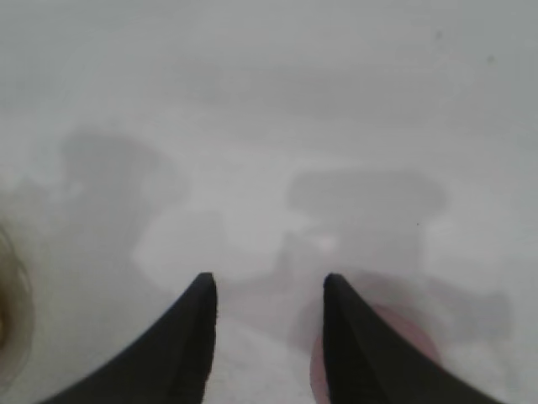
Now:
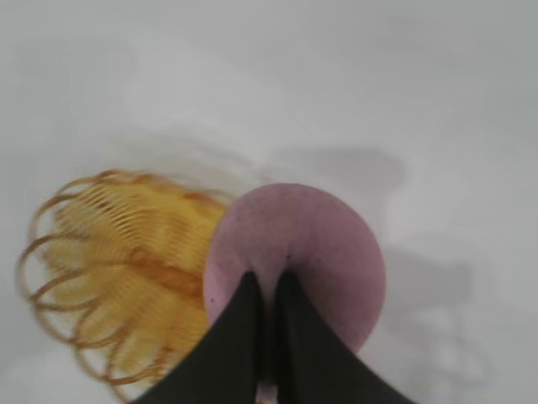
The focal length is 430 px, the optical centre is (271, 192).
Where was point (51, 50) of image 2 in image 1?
out of view
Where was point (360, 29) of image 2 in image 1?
[192, 123]
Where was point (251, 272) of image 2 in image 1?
moved
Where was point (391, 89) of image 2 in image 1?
[231, 171]
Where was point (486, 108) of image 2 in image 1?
[317, 167]
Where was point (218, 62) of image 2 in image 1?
[76, 186]
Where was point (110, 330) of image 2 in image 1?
out of view
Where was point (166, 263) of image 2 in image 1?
out of view
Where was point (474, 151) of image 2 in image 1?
[317, 209]
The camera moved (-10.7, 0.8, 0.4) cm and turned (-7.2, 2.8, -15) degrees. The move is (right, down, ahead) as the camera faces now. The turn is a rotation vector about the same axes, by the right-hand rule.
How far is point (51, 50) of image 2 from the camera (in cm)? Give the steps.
Match in image 1: out of view, so can't triangulate
Depth by eye ≈ 31.5 cm
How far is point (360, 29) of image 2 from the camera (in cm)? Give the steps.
Match in image 1: (192, 123)
Lens distortion: small
Without the rotation = (192, 123) rotated by (7.2, -2.8, 15) degrees = (196, 44)
Shift in x = 196 - 360 = -164 px
Pixels from centre = 196 - 271 = -75 px
Depth = (focal length · move right - pixels from centre · move ahead) / shift = (430 · (-10.7) - (-75) · 0.4) / (-164) = (-4601 - (-30)) / (-164) = -4571 / (-164) = 27.9 cm
